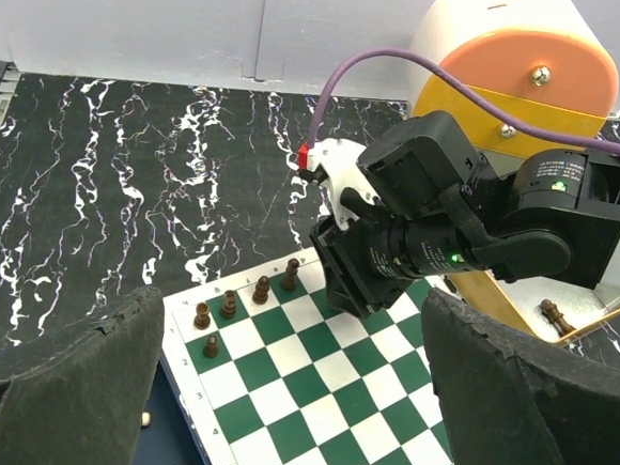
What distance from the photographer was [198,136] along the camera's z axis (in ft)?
2.156

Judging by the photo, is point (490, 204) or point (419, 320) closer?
point (490, 204)

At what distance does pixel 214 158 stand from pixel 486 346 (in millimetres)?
577

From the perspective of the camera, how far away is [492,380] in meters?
0.095

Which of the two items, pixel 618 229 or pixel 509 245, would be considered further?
pixel 509 245

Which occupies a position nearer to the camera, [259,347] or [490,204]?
[490,204]

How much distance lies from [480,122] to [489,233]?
1.044 feet

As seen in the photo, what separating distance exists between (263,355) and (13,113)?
477 mm

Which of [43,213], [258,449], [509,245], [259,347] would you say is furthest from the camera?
[43,213]

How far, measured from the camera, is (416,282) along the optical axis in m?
0.568

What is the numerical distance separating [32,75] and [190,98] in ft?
0.755

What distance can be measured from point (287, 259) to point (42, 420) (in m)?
0.476

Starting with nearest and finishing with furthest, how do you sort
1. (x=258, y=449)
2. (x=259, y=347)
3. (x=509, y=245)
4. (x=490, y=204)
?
(x=509, y=245) → (x=490, y=204) → (x=258, y=449) → (x=259, y=347)

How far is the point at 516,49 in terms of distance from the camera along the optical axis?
0.512 m

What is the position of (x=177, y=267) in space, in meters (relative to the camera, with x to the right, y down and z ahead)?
(-0.149, 0.040, 0.516)

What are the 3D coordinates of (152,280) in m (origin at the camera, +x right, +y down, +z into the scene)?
(-0.172, 0.053, 0.499)

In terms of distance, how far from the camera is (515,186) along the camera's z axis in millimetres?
309

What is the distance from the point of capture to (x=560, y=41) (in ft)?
1.648

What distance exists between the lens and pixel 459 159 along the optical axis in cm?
30.7

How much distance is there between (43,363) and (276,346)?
410mm

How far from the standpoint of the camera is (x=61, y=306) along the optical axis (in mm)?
461

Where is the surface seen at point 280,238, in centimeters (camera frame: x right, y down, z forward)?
(-3.7, 0.8, 57.1)

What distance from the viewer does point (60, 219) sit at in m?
0.525
